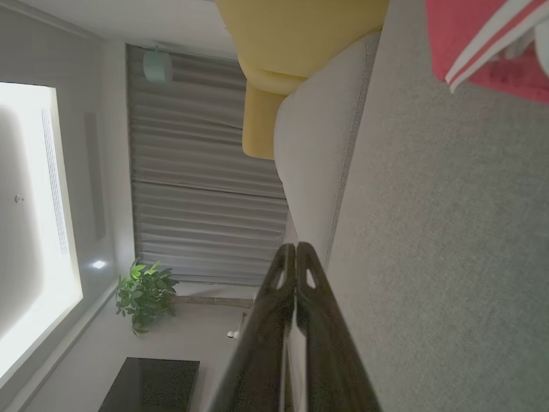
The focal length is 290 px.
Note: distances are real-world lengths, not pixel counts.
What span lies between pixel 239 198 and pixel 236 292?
1.268m

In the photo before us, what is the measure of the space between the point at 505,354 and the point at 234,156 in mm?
3680

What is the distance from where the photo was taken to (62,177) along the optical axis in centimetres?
291.2

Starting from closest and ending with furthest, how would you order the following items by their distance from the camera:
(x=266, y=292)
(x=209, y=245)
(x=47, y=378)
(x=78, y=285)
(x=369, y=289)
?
(x=266, y=292)
(x=369, y=289)
(x=47, y=378)
(x=78, y=285)
(x=209, y=245)

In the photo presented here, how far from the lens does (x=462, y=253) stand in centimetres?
16.0

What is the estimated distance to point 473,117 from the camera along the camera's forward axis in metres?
0.170

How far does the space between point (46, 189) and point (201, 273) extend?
2.047 metres

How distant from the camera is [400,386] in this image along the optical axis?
0.196m

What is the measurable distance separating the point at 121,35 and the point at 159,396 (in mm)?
3336

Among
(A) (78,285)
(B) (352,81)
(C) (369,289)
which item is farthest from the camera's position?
(A) (78,285)

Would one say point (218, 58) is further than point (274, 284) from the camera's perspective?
Yes

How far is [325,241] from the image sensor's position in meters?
0.633

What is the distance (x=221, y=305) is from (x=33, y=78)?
2860 millimetres

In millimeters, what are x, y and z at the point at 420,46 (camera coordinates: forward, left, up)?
(249, -126, 138)

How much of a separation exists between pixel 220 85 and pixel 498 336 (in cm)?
369.9

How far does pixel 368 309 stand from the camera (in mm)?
261

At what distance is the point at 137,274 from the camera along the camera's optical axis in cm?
341.4

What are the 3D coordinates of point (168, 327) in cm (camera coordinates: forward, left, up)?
(326.6, 122.0, -140.4)

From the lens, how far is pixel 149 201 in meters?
3.820

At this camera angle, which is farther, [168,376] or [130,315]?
[130,315]

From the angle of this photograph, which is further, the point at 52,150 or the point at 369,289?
the point at 52,150

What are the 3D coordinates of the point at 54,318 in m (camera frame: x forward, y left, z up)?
(2.888, 2.218, -1.129)

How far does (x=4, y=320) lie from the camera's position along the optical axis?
8.071 feet
